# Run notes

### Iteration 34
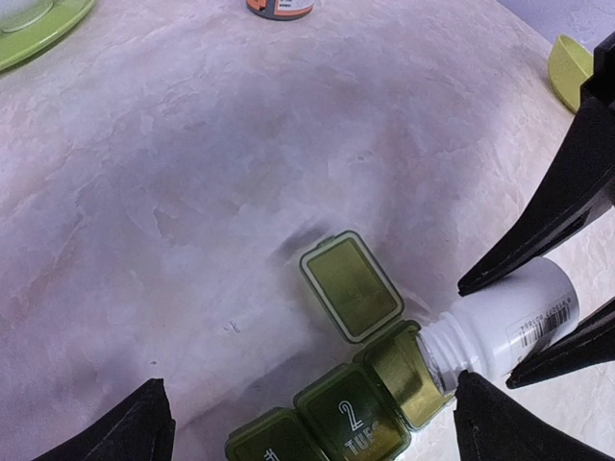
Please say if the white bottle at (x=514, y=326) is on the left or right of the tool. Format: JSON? {"answer": "right"}
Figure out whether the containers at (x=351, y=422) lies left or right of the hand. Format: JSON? {"answer": "right"}

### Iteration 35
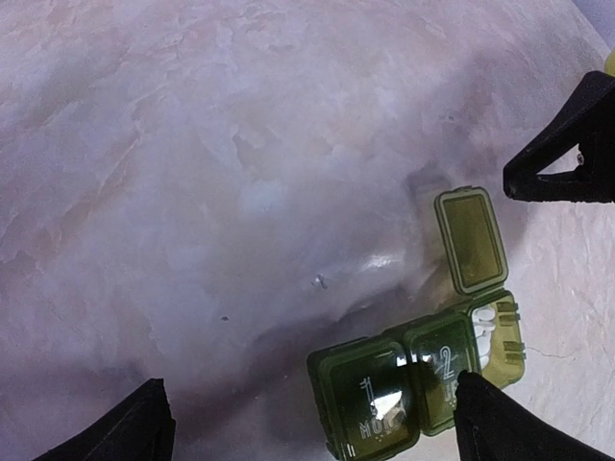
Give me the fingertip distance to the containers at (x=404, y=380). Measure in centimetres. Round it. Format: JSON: {"answer_cm": 3}

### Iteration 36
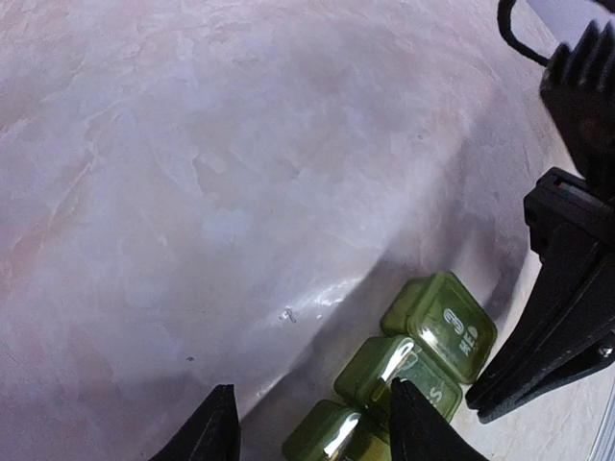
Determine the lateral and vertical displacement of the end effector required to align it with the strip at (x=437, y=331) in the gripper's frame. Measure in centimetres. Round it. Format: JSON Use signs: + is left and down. {"left_cm": -4, "down_cm": -1}
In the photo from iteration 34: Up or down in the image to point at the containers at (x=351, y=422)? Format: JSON {"answer": "down"}
